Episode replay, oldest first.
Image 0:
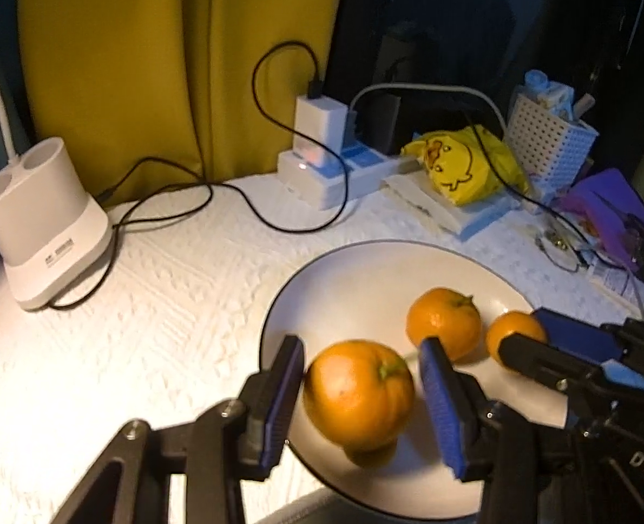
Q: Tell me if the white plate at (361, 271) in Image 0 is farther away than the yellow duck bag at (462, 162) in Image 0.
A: No.
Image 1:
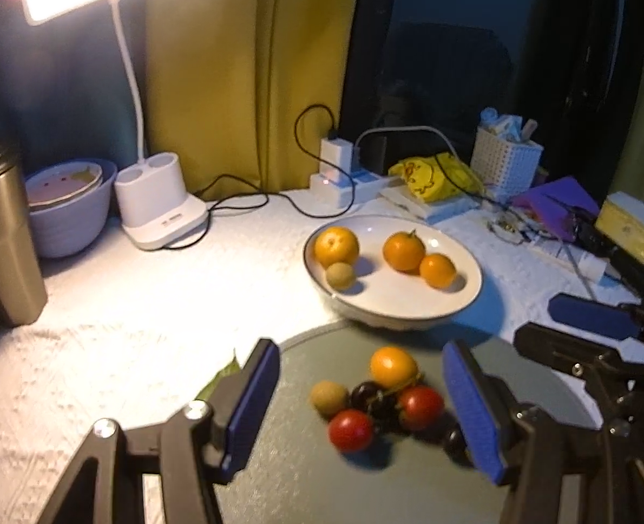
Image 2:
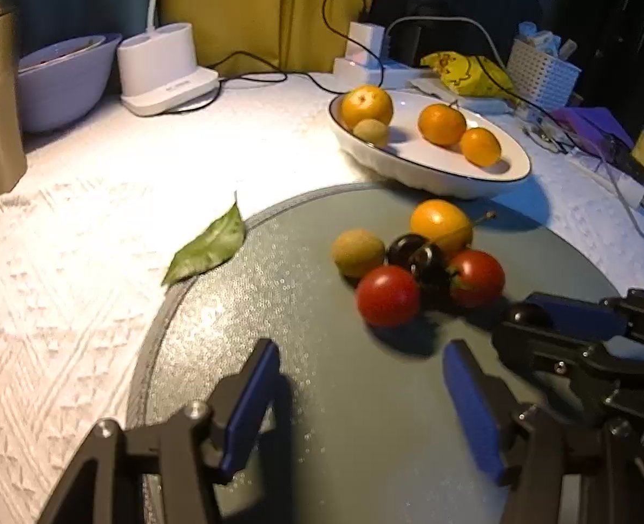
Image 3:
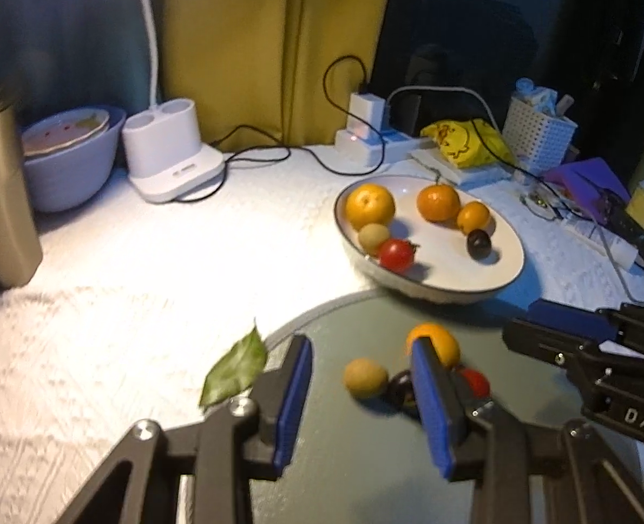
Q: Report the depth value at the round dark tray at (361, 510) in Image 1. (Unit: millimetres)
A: The round dark tray at (361, 510) in Image 1 lies at roughly 154 mm from the camera.
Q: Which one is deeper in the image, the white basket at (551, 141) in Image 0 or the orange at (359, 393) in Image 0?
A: Out of the orange at (359, 393) in Image 0 and the white basket at (551, 141) in Image 0, the one further from the camera is the white basket.
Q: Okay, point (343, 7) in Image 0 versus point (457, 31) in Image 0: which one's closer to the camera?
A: Looking at point (343, 7) in Image 0 and point (457, 31) in Image 0, the camera sits closer to point (343, 7) in Image 0.
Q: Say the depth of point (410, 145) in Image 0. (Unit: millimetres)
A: Point (410, 145) in Image 0 is at a depth of 291 mm.
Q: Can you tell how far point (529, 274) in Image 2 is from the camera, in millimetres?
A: Seen from the camera, point (529, 274) in Image 2 lies at a depth of 182 mm.
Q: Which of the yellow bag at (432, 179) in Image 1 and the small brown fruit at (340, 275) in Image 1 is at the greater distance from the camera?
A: Of the yellow bag at (432, 179) in Image 1 and the small brown fruit at (340, 275) in Image 1, the more distant from the viewpoint is the yellow bag.
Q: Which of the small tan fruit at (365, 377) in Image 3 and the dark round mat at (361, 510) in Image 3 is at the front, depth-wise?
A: Between the small tan fruit at (365, 377) in Image 3 and the dark round mat at (361, 510) in Image 3, the one more in the foreground is the dark round mat.
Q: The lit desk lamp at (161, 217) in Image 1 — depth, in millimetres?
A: The lit desk lamp at (161, 217) in Image 1 has a depth from the camera of 378 mm.
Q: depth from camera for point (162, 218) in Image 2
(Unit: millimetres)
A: Point (162, 218) in Image 2 lies at roughly 183 mm from the camera.
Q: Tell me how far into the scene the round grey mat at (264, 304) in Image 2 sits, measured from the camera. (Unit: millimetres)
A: The round grey mat at (264, 304) in Image 2 appears at a camera distance of 151 mm.
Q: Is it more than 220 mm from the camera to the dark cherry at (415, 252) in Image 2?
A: No.
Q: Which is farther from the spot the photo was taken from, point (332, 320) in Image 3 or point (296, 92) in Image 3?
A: Comparing point (296, 92) in Image 3 and point (332, 320) in Image 3, the more distant object is point (296, 92) in Image 3.
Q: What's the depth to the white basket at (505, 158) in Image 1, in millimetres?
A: The white basket at (505, 158) in Image 1 has a depth from the camera of 473 mm.
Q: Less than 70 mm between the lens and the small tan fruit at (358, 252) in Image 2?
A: No.
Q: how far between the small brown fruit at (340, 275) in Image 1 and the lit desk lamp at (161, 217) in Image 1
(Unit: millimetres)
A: Measured in 3D, the distance from the small brown fruit at (340, 275) in Image 1 to the lit desk lamp at (161, 217) in Image 1 is 242 mm.
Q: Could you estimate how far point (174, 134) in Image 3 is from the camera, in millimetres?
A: The z-distance from the camera to point (174, 134) in Image 3 is 320 mm.
